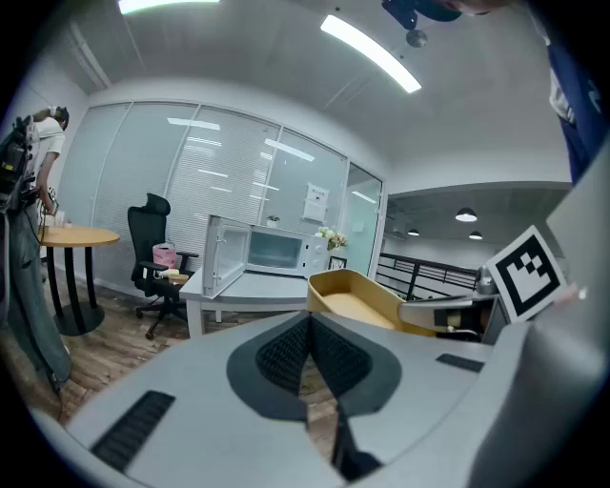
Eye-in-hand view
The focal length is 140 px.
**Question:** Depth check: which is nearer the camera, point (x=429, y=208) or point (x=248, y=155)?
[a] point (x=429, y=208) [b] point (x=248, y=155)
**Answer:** b

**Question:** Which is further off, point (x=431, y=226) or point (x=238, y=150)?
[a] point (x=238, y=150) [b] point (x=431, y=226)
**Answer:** b

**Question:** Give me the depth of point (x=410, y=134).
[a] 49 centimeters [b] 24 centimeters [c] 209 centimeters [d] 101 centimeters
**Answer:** c

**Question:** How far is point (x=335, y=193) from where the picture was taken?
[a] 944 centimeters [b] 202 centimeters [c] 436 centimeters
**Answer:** b

